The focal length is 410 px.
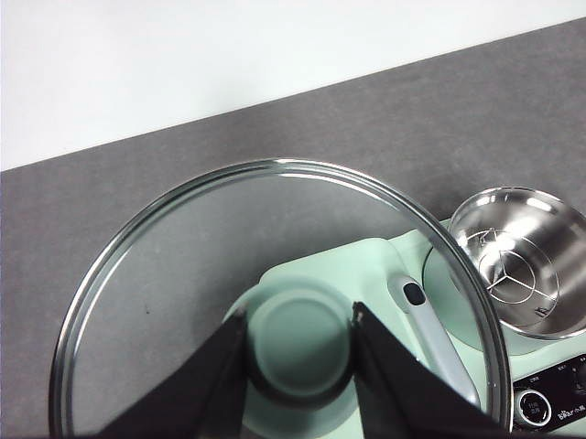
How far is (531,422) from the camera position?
1.282ft

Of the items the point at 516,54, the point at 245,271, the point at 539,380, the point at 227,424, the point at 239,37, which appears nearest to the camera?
the point at 227,424

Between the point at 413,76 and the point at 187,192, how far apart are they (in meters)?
0.641

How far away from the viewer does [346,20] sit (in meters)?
0.603

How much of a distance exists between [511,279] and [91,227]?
0.541 metres

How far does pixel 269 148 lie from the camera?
64.2 centimetres

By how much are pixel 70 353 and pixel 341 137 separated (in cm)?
55.7

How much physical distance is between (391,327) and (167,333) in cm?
26.1

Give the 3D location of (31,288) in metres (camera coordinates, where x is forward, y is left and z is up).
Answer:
(0.535, 0.343, -0.088)

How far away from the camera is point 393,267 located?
452 millimetres

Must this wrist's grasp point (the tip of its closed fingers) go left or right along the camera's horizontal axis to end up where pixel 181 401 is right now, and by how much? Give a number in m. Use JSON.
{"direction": "left", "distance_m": 0.022}

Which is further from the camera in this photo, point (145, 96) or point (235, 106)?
point (235, 106)

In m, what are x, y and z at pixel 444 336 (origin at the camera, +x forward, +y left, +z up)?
(0.381, -0.132, -0.106)

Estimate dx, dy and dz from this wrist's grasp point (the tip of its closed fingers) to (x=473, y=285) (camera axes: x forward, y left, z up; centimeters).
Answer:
(3.6, -6.6, 0.4)

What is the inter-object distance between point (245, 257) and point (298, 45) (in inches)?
12.77

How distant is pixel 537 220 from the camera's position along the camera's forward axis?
45.5 cm

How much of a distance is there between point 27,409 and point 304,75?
0.582 m

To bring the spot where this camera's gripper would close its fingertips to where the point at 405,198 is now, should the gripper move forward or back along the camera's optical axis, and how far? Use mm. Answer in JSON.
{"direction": "forward", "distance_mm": 47}

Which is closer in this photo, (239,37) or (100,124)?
(239,37)

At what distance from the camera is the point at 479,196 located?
0.430 m

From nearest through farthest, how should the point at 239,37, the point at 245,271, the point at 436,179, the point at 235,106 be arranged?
the point at 245,271 → the point at 239,37 → the point at 436,179 → the point at 235,106

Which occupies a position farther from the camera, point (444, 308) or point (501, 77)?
point (501, 77)

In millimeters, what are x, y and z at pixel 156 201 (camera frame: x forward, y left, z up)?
(161, 55, 7)

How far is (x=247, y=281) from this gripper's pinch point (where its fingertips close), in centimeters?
41.3

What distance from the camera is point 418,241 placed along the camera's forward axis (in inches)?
18.27

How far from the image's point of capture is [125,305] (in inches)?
17.99

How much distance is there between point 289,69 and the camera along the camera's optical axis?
25.53 inches
